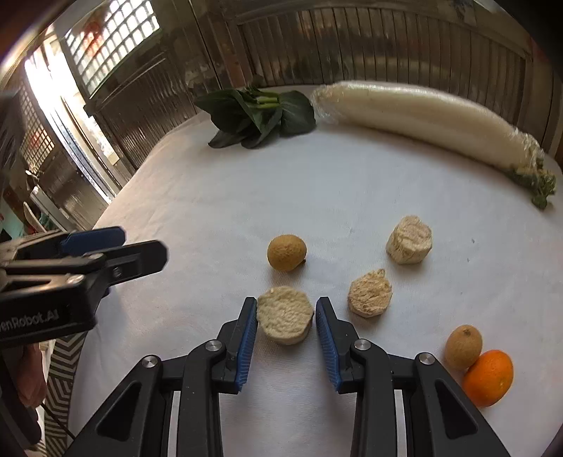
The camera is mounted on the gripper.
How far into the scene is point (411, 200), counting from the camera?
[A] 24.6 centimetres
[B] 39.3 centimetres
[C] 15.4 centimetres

[C]

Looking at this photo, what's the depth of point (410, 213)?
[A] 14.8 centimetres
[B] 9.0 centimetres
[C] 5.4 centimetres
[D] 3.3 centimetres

[A]

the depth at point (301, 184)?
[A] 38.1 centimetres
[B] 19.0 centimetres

[B]

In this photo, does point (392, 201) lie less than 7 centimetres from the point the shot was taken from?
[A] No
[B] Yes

[A]

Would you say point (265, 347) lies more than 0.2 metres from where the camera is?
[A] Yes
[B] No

[B]

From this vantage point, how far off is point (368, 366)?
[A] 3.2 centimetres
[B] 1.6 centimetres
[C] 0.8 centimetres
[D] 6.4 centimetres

[D]

